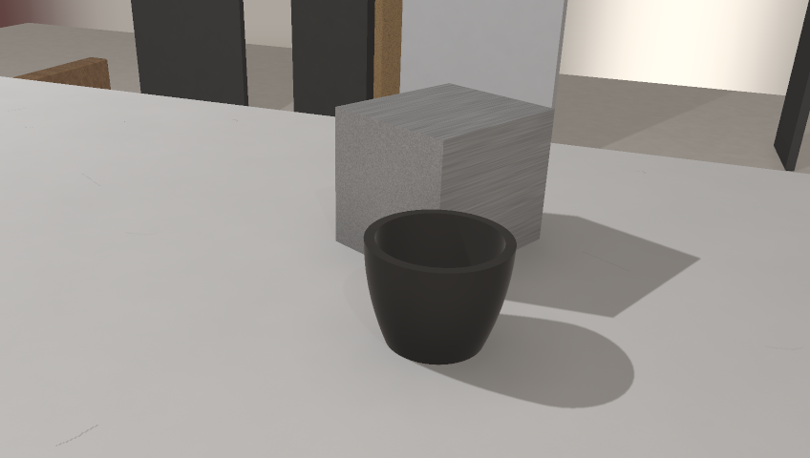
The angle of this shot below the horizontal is 24°.
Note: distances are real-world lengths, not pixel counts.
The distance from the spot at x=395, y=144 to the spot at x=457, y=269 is 9.7 centimetres.
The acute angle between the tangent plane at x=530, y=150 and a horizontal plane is 90°.
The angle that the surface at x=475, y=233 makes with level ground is 87°.
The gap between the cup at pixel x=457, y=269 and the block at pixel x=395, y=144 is 1.2 centimetres.
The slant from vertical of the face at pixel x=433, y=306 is 8°.
